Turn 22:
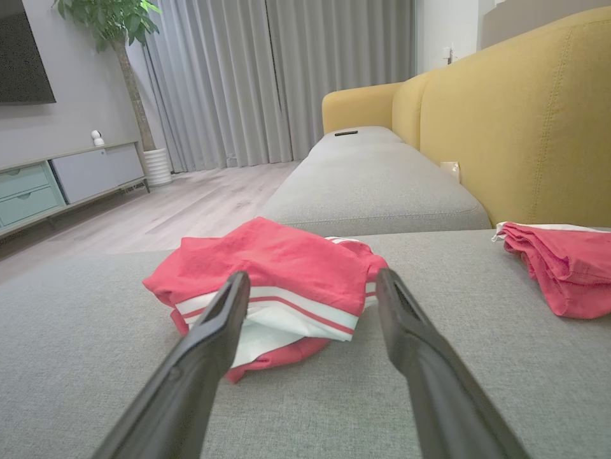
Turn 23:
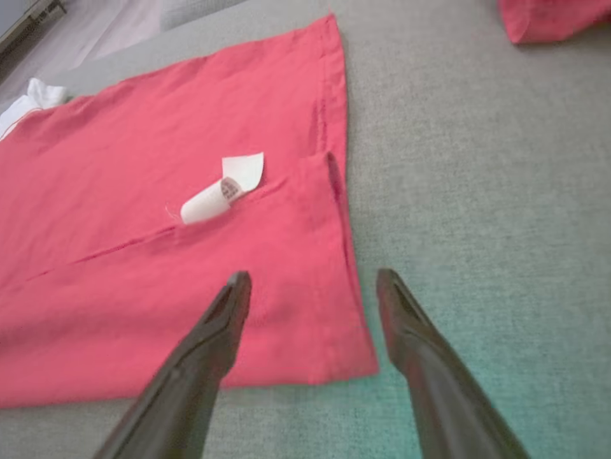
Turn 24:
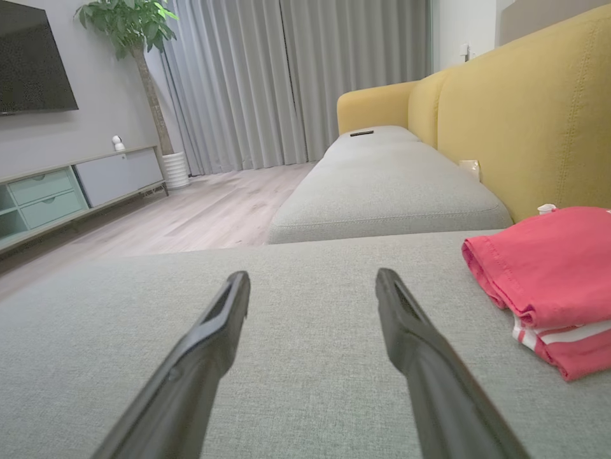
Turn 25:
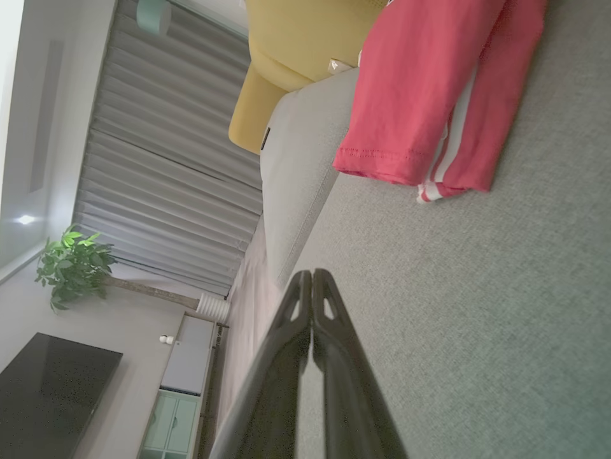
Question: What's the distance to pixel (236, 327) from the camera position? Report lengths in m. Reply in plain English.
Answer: From the viewpoint of this photo, pixel (236, 327) is 2.93 metres away.

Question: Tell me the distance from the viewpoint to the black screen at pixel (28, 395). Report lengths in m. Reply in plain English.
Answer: In camera coordinates, the black screen at pixel (28, 395) has a depth of 2.10 metres.

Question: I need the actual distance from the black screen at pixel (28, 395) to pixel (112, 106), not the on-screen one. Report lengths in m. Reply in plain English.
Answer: The straight-line distance between the black screen at pixel (28, 395) and pixel (112, 106) is 2.90 metres.

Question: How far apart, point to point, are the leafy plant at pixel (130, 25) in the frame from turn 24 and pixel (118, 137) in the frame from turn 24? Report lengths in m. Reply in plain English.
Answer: Measured point to point, the leafy plant at pixel (130, 25) in the frame from turn 24 and pixel (118, 137) in the frame from turn 24 are 1.02 metres apart.

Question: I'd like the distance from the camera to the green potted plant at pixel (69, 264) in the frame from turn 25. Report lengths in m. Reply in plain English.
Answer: The depth at the green potted plant at pixel (69, 264) in the frame from turn 25 is 3.02 metres.

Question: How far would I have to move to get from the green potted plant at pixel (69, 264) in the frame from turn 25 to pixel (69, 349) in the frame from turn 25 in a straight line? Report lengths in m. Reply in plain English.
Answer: The segment joining the green potted plant at pixel (69, 264) in the frame from turn 25 and pixel (69, 349) in the frame from turn 25 has a length of 0.87 metres.

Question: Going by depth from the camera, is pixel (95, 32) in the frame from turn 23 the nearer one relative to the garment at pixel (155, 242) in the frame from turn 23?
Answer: No

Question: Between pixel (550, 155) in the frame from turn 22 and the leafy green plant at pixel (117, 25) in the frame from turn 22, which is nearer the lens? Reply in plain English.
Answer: For the leafy green plant at pixel (117, 25) in the frame from turn 22 versus pixel (550, 155) in the frame from turn 22, closer to the camera is pixel (550, 155) in the frame from turn 22.

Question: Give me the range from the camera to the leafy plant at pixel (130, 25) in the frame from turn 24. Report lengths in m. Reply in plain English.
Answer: Measured from the camera, the leafy plant at pixel (130, 25) in the frame from turn 24 is 2.98 metres away.

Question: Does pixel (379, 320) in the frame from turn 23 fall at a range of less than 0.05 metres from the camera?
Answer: No

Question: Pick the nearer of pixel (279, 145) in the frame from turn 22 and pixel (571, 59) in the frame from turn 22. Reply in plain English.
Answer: Between pixel (279, 145) in the frame from turn 22 and pixel (571, 59) in the frame from turn 22, the one more in the foreground is pixel (571, 59) in the frame from turn 22.

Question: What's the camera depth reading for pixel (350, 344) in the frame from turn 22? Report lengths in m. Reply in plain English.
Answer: Pixel (350, 344) in the frame from turn 22 sits 0.25 metres from the camera.

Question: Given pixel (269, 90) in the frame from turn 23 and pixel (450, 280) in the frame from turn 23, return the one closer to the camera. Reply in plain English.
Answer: Of pixel (450, 280) in the frame from turn 23 and pixel (269, 90) in the frame from turn 23, the one nearer the lens is pixel (450, 280) in the frame from turn 23.

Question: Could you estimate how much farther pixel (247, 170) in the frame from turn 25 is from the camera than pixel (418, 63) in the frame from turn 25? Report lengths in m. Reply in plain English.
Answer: Subtracting the depth of pixel (418, 63) in the frame from turn 25 from that of pixel (247, 170) in the frame from turn 25 gives 3.69 metres.

